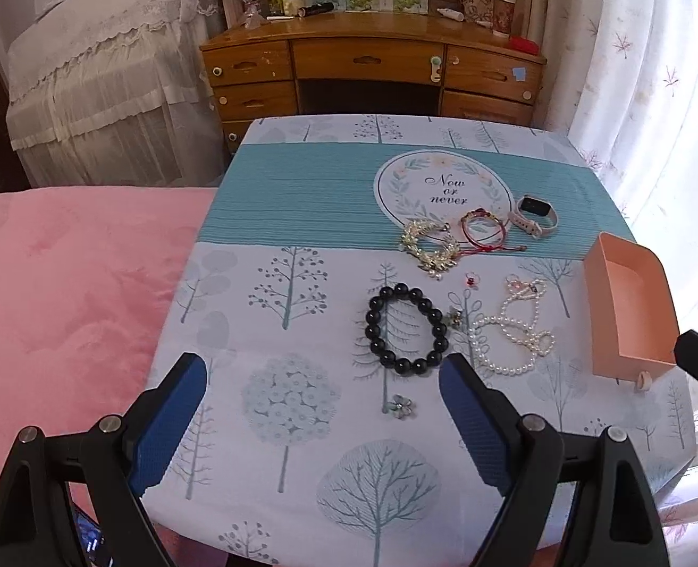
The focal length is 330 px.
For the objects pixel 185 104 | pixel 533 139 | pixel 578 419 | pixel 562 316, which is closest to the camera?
pixel 578 419

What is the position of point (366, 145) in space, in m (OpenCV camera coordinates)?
(0.030, -0.225, 0.500)

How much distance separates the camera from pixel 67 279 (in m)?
0.52

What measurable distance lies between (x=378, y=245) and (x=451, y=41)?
84.0 cm

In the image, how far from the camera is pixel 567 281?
340 mm

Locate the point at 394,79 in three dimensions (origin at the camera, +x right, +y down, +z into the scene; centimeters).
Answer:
(16.0, -66.0, 90.7)

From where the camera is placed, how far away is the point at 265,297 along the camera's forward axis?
13.43 inches

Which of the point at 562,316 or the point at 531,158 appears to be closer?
the point at 562,316

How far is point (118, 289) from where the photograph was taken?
0.51 meters

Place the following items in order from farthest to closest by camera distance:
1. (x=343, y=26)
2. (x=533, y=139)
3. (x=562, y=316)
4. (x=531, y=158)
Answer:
(x=343, y=26)
(x=533, y=139)
(x=531, y=158)
(x=562, y=316)

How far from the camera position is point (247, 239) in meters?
0.39

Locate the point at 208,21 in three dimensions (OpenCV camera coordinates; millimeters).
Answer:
(-547, -1047, 899)

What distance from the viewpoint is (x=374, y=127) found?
534 millimetres

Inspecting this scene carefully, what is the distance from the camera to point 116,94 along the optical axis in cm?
89.4

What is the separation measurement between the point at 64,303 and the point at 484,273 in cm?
75.7

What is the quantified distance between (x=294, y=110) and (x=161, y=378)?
1061 mm

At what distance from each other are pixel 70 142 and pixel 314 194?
156.6 cm

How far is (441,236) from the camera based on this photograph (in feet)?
1.26

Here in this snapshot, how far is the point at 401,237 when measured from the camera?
0.37 m

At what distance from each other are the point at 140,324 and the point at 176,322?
219mm

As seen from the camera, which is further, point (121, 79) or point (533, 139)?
point (121, 79)

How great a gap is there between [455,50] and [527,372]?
3.137 ft

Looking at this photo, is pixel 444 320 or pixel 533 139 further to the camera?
pixel 533 139
